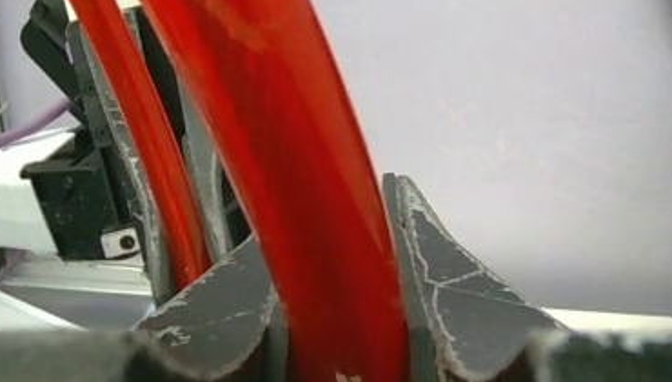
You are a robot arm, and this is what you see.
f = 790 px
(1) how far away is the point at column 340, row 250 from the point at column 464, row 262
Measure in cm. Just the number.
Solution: 2.3
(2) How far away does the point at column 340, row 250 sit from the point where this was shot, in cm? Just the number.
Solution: 8.3
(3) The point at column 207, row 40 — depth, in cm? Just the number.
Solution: 7.0
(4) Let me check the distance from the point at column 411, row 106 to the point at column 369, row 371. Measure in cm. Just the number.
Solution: 68.1
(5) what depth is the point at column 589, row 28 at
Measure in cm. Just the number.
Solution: 70.3
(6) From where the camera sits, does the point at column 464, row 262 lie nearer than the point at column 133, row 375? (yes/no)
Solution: No.
